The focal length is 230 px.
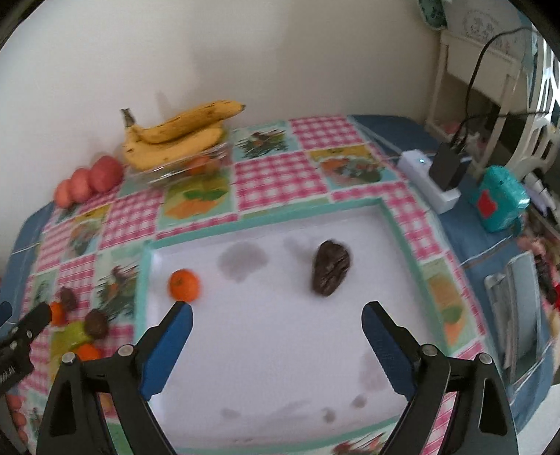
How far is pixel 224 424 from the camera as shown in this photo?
14.3cm

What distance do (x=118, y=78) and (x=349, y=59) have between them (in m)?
0.470

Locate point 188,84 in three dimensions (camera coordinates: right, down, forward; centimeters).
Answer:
(-17.5, -28.3, 34.9)

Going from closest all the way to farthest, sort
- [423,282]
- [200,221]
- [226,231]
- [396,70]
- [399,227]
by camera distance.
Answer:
[423,282], [399,227], [226,231], [200,221], [396,70]

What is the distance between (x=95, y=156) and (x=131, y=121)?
0.217m

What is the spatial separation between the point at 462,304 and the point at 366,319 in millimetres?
203

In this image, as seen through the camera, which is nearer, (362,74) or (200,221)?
(200,221)

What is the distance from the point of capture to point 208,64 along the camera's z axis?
1.078ft

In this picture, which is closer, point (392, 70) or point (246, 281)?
point (246, 281)

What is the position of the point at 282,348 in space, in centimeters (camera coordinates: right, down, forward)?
(0.3, 11.2, 18.7)

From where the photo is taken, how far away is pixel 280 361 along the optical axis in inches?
7.07

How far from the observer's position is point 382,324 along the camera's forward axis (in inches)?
3.15

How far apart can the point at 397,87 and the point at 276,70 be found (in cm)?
29.4

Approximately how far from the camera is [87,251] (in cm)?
27.6

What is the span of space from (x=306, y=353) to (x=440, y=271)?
18.7cm

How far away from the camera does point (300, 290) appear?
0.725ft

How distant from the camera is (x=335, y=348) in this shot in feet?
0.601

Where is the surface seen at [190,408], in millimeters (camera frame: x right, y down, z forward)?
(-86, 173, 151)

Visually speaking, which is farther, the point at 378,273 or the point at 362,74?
the point at 362,74

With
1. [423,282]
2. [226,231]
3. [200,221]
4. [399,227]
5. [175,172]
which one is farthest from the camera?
[175,172]

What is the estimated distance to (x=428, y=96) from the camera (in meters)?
0.427

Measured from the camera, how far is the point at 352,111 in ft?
1.490

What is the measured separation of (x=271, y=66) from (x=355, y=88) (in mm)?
190
